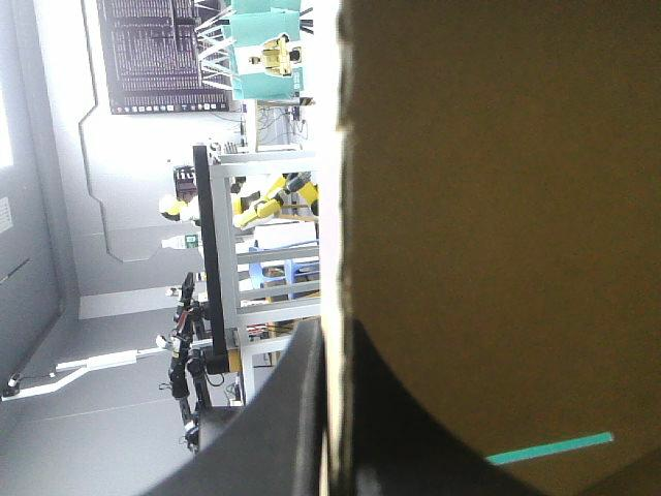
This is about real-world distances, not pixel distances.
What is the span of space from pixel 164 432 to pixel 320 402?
3.329m

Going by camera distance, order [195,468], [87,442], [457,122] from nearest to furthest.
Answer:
[195,468], [457,122], [87,442]

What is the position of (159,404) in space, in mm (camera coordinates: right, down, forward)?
(-1047, 1144, 3233)

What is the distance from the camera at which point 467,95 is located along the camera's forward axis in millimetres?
131

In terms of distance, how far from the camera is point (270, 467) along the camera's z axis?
63mm

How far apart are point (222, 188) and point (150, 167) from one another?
2.596m

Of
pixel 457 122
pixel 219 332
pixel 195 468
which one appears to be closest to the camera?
pixel 195 468

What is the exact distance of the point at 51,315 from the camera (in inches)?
157.33

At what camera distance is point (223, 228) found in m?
1.449

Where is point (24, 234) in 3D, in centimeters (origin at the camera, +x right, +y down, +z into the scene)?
(-210.1, 7.9, 359.2)

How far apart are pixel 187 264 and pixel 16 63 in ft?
5.910

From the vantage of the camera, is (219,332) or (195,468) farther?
(219,332)

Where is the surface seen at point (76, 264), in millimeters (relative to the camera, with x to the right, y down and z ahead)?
(-1926, 320, 3979)

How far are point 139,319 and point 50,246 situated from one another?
87.0 centimetres

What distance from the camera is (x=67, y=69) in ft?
11.526

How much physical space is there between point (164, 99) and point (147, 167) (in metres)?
0.523

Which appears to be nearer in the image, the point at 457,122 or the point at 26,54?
the point at 457,122

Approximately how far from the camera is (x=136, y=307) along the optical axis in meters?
4.149

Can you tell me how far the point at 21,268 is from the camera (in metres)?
3.577

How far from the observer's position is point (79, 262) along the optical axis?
397.8 centimetres

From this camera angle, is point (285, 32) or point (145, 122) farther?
point (145, 122)

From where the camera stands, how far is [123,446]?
2958 mm

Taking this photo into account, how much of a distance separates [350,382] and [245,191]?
2.247 metres
